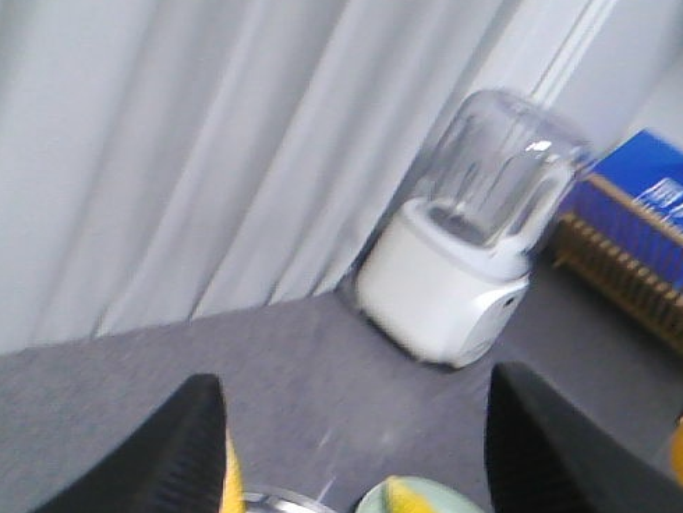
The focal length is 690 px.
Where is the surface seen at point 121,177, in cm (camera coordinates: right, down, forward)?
(-20.8, -7.5, 65.9)

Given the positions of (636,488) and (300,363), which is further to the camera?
(300,363)

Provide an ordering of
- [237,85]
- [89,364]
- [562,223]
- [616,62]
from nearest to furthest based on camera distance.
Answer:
1. [237,85]
2. [89,364]
3. [616,62]
4. [562,223]

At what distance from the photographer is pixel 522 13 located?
0.92 meters

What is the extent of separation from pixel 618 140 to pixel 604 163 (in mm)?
86

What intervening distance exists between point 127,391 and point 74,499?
654mm

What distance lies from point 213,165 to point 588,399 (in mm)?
737

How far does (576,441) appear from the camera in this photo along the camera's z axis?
9.1cm

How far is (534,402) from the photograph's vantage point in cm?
10.2

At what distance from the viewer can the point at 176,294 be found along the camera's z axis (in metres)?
0.80

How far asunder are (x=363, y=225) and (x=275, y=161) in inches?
9.83

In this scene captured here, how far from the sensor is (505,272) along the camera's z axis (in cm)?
94.3

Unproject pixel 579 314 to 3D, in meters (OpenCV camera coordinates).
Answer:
(0.475, 0.116, 1.377)

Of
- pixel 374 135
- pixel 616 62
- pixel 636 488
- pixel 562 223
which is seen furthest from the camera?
pixel 562 223

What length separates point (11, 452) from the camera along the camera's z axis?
58.3cm

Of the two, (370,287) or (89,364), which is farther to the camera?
(370,287)

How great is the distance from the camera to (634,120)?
151.2 cm

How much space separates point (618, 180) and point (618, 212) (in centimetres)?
18.6

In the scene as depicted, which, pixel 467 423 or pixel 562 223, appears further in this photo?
pixel 562 223

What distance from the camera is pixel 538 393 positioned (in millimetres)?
105

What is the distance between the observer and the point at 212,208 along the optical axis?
2.517 feet

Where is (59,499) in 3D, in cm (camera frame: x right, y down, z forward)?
(-3.1, 2.6, 7.7)

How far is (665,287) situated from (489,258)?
20.36 inches
